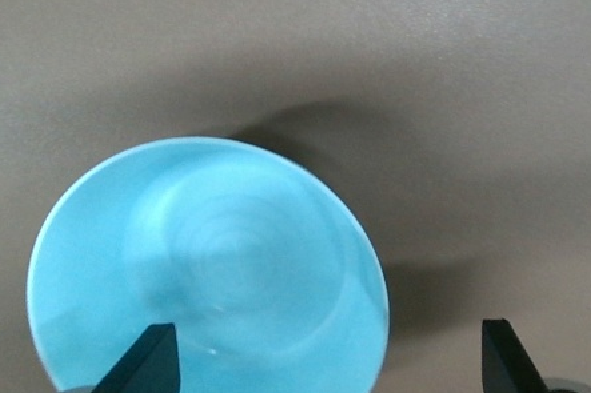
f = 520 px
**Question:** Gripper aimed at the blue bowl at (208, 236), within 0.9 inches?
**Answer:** no

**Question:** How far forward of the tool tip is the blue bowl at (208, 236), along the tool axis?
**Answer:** 5.0 centimeters

